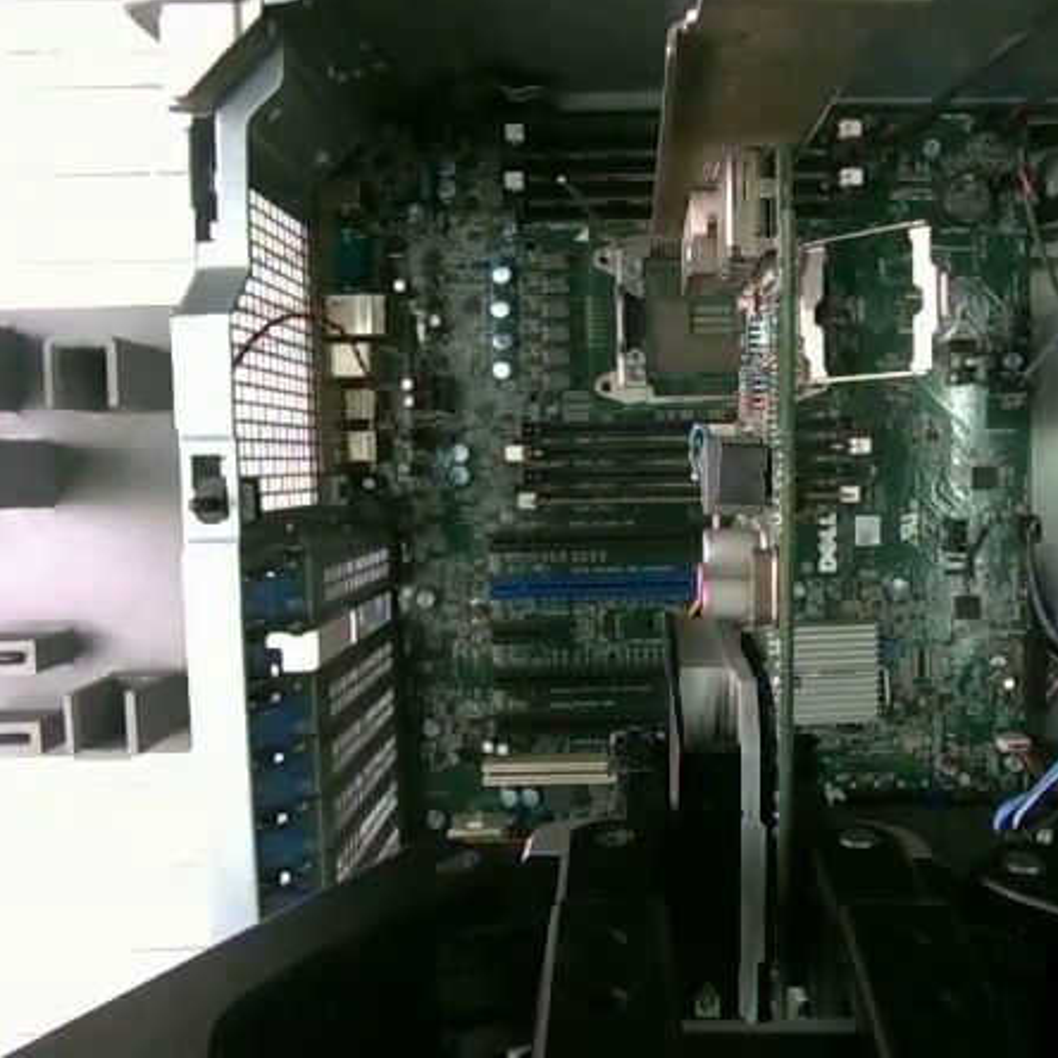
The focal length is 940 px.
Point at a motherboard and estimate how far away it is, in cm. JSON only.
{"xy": [530, 377], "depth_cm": 41.5}
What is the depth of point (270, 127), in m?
0.30
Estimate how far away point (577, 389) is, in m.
0.41
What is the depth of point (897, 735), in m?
0.42
